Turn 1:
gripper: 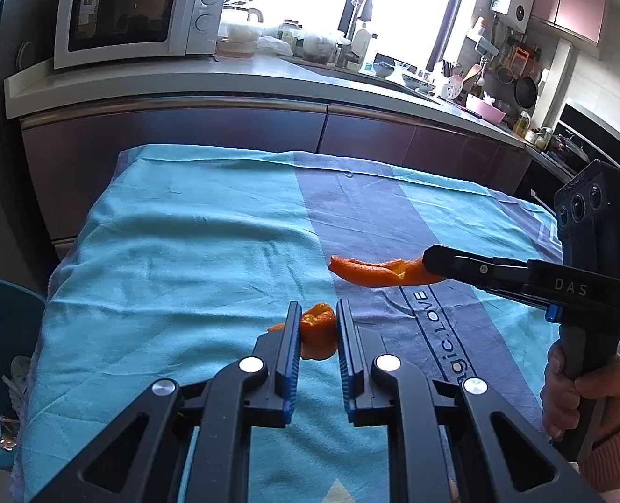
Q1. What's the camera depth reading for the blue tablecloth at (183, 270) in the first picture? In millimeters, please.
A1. About 221 mm from the camera.

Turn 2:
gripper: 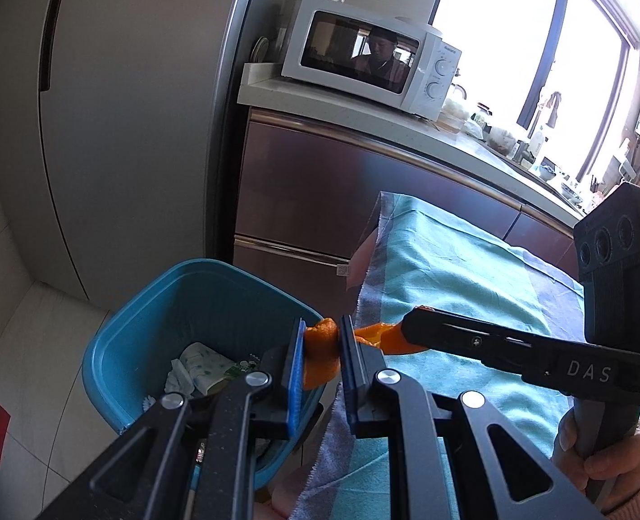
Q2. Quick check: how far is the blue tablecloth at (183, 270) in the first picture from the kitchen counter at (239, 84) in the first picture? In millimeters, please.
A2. Around 456 mm, point to point.

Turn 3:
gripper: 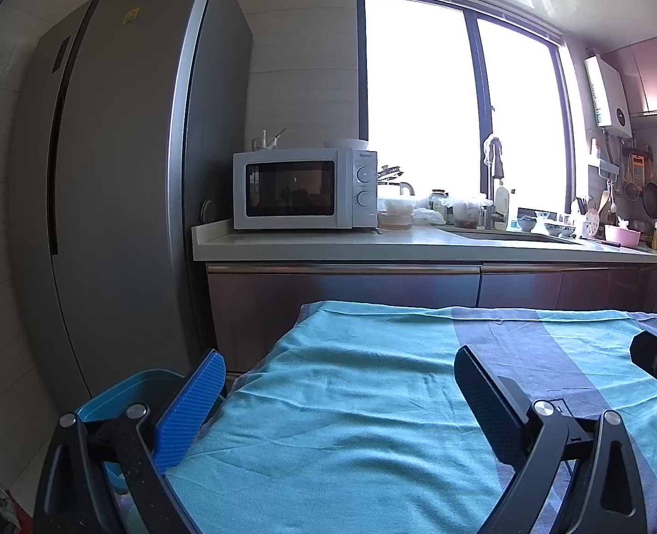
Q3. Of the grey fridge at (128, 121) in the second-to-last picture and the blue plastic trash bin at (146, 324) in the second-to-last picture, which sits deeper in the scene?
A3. My answer is the grey fridge.

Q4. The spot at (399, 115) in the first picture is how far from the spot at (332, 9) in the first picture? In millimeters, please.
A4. It's about 770 mm.

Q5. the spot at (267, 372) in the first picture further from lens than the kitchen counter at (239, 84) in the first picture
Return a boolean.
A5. False

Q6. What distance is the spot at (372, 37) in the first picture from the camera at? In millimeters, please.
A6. I'd say 1008 mm.

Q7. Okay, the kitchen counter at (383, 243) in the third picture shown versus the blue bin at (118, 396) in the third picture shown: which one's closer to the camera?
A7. Should be the blue bin.

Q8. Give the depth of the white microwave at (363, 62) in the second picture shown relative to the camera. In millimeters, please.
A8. The camera is 578 mm from the white microwave at (363, 62) in the second picture shown.

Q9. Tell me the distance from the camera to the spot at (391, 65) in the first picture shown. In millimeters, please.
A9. I'd say 1197 mm.

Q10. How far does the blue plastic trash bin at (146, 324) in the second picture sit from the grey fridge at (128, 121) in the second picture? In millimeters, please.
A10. Somewhere around 418 mm.

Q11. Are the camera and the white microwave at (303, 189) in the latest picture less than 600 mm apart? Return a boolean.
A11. False

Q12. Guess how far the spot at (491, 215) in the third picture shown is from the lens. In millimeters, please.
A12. Estimated at 1126 mm.

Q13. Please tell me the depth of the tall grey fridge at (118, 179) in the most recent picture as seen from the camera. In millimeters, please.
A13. I'd say 533 mm.

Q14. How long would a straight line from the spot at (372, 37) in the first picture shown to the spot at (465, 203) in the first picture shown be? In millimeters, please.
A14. Somewhere around 1034 mm.

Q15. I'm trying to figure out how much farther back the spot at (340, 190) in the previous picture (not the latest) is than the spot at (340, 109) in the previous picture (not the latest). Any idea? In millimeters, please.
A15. Roughly 118 mm.

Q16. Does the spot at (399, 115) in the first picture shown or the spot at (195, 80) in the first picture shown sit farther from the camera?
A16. the spot at (399, 115) in the first picture shown

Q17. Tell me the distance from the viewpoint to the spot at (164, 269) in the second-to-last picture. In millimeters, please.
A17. Its depth is about 645 mm.

